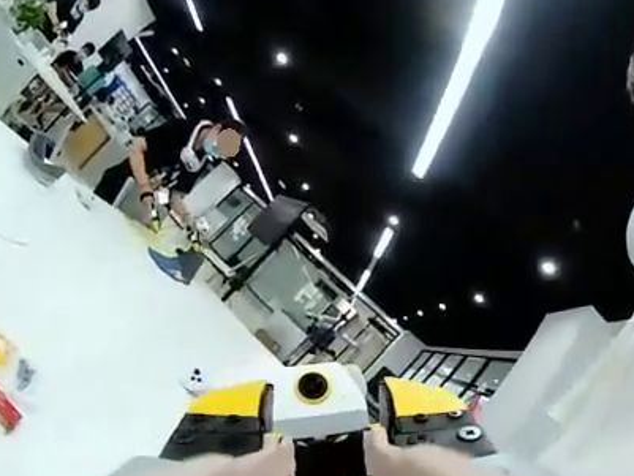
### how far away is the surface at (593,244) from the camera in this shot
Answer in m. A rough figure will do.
The camera is 2.09 metres from the surface at (593,244).

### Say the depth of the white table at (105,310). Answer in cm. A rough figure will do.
60 centimetres or so.

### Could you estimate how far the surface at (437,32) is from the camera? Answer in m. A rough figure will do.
1.95 metres or so.

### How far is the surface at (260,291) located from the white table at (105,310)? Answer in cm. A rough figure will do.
Close to 535 centimetres.

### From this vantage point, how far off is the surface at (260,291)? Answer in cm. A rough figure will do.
It's roughly 586 centimetres from the lens.

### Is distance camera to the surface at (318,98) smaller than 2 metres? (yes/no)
no

